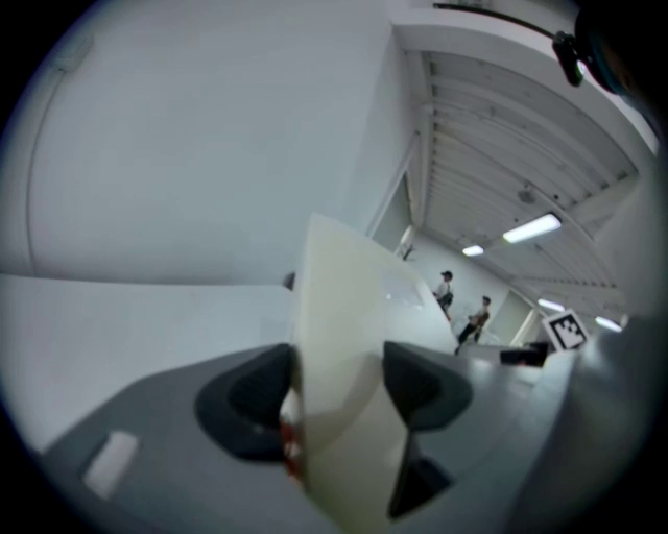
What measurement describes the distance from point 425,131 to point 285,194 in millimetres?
1622

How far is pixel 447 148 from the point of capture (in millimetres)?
1346

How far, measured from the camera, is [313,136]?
1.696ft

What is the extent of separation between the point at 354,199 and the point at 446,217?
334.3 cm

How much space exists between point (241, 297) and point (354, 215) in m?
0.951

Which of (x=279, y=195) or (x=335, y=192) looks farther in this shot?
(x=335, y=192)

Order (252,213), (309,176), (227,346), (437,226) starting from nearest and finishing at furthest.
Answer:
(227,346), (252,213), (309,176), (437,226)

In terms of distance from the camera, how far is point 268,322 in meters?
0.394

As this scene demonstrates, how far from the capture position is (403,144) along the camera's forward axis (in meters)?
1.168

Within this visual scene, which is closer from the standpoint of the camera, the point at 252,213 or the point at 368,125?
the point at 252,213

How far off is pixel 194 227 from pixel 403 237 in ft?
15.140

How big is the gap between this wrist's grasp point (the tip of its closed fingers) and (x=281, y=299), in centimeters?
46.0

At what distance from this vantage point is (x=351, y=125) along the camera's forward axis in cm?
62.1

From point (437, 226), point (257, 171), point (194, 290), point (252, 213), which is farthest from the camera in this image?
point (437, 226)

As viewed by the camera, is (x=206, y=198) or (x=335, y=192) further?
(x=335, y=192)

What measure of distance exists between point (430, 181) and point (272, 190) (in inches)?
108.68

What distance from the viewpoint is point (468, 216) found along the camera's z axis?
8.159ft

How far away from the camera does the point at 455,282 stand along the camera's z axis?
4089 mm

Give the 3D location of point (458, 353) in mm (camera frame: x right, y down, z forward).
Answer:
(146, 103, 145)

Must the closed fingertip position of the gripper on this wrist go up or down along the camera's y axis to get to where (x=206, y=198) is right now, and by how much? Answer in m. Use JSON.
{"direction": "up", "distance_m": 0.250}

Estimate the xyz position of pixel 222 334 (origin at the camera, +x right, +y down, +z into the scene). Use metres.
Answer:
(-0.249, 0.149, 0.286)

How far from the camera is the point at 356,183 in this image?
0.930 m

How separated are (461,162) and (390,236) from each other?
182.2 centimetres

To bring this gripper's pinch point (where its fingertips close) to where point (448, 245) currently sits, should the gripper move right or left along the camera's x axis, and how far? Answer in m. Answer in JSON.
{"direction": "right", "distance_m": 3.415}

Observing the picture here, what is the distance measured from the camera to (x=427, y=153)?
4.739ft

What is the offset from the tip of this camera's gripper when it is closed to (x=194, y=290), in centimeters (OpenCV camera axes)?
(-40.1, 1.3, 23.8)

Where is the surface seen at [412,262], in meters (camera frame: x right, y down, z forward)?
(2.369, -0.141, 4.567)
